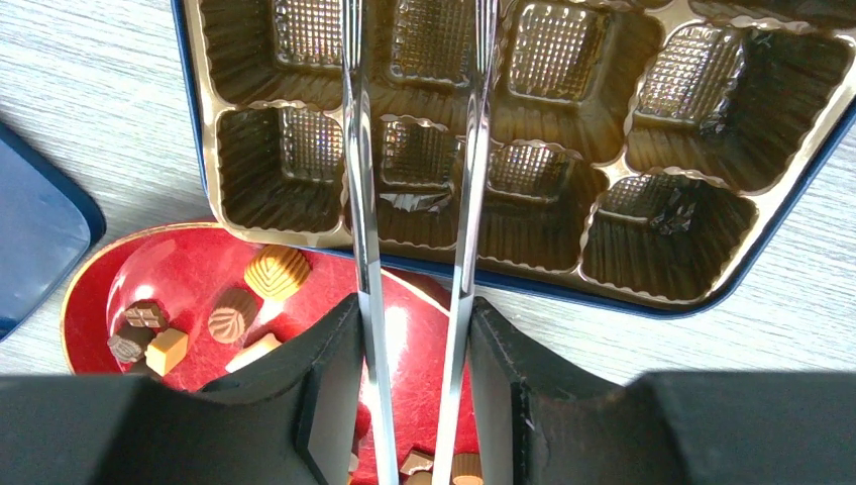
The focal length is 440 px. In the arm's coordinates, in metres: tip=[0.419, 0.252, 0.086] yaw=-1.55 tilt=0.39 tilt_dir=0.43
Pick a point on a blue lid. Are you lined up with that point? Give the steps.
Blue lid: pixel (51, 217)
Going straight down, the gripper lands at: (420, 279)
Error right in the picture ~ -0.224 m
Error up in the picture ~ -0.019 m (as if seen from straight overhead; perspective puts the point's pixel above the landing spot)
Picture right, in the arm's axes = (cos(yaw), sin(yaw)) = (cos(-1.55), sin(-1.55)) = (0.021, -1.000)
Picture up, in the arm's axes = (-sin(yaw), cos(yaw)) = (1.000, 0.021)
Move = error right * picture right + error up * picture up = -0.224 * (0.021, -1.000) + (-0.019) * (1.000, 0.021) = (-0.024, 0.224) m
Target = tip + move = (0.419, 0.252) + (-0.024, 0.224) = (0.395, 0.476) m
Distance to move = sqrt((-0.024)**2 + 0.224**2) = 0.225 m
Lined up (within 0.02 m)? 0.225 >= 0.02, so no
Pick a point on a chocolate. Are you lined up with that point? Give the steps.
Chocolate: pixel (236, 308)
Going straight down, the gripper lands at: (420, 279)
Error right in the picture ~ -0.111 m
Error up in the picture ~ -0.062 m
Picture right, in the arm's axes = (cos(yaw), sin(yaw)) = (cos(-1.55), sin(-1.55)) = (0.021, -1.000)
Picture up, in the arm's axes = (-sin(yaw), cos(yaw)) = (1.000, 0.021)
Move = error right * picture right + error up * picture up = -0.111 * (0.021, -1.000) + (-0.062) * (1.000, 0.021) = (-0.064, 0.110) m
Target = tip + move = (0.419, 0.252) + (-0.064, 0.110) = (0.355, 0.362) m
Distance to move = sqrt((-0.064)**2 + 0.110**2) = 0.127 m
Lined up (within 0.02 m)? 0.127 >= 0.02, so no
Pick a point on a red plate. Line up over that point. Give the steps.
Red plate: pixel (171, 265)
Going straight down, the gripper lands at: (420, 279)
Error right in the picture ~ -0.156 m
Error up in the picture ~ -0.045 m (as if seen from straight overhead; perspective puts the point's pixel above the landing spot)
Picture right, in the arm's axes = (cos(yaw), sin(yaw)) = (cos(-1.55), sin(-1.55)) = (0.021, -1.000)
Picture up, in the arm's axes = (-sin(yaw), cos(yaw)) = (1.000, 0.021)
Move = error right * picture right + error up * picture up = -0.156 * (0.021, -1.000) + (-0.045) * (1.000, 0.021) = (-0.048, 0.155) m
Target = tip + move = (0.419, 0.252) + (-0.048, 0.155) = (0.371, 0.407) m
Distance to move = sqrt((-0.048)**2 + 0.155**2) = 0.162 m
Lined up before the move (within 0.02 m)? 0.162 >= 0.02, so no
